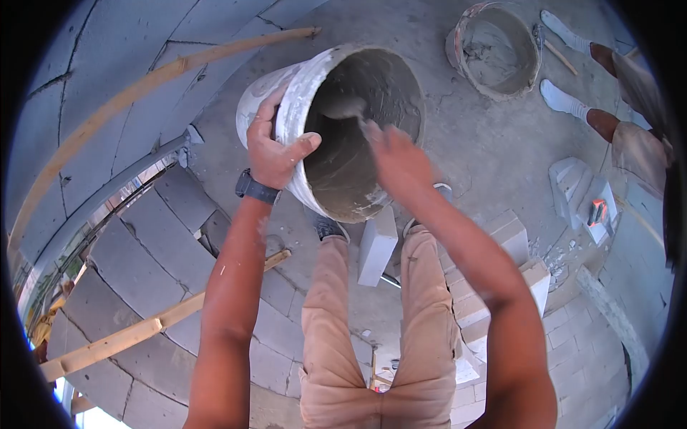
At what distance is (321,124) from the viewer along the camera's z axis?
0.616m

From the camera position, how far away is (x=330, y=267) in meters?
0.736

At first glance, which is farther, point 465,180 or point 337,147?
point 465,180

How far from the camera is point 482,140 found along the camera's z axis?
63.0 cm

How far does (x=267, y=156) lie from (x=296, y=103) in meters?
0.078

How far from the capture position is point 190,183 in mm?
789

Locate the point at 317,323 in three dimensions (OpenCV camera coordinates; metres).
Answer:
(-0.069, 0.292, 0.554)

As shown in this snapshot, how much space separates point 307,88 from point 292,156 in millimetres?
93

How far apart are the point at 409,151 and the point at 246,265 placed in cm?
29.7

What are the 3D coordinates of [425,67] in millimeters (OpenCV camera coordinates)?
(254, -461, 527)

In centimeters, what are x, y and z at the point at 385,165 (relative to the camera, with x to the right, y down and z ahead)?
(6.8, -8.3, 34.0)

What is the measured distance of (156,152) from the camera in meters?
0.553

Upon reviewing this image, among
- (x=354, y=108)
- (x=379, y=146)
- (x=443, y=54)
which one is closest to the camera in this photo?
(x=379, y=146)

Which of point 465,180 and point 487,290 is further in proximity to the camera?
point 465,180

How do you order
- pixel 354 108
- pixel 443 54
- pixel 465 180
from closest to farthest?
pixel 354 108, pixel 443 54, pixel 465 180

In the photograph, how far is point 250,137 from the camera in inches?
10.22

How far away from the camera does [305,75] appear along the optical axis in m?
0.241

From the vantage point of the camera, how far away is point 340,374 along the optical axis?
455 mm

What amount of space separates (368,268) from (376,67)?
1.991 ft

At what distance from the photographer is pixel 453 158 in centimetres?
68.8

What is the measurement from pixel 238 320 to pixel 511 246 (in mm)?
943

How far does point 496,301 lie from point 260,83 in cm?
61.0
